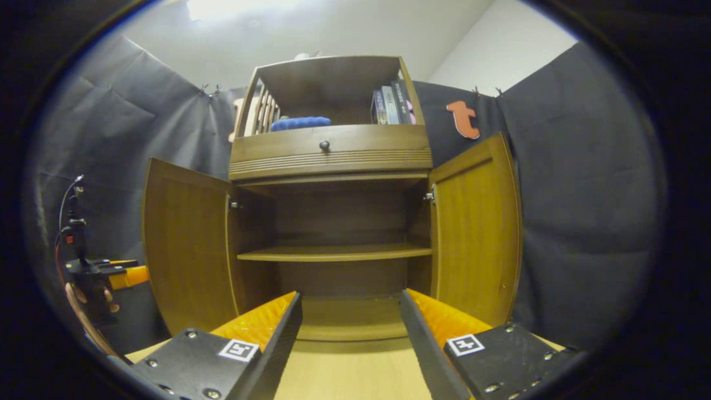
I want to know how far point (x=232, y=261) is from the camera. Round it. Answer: 47 cm
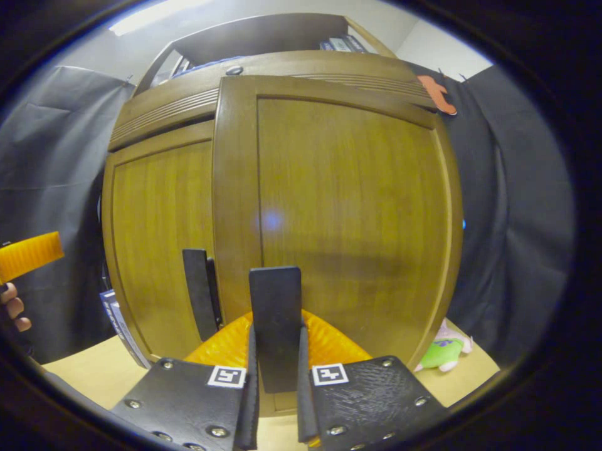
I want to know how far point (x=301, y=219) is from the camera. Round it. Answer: 17 cm
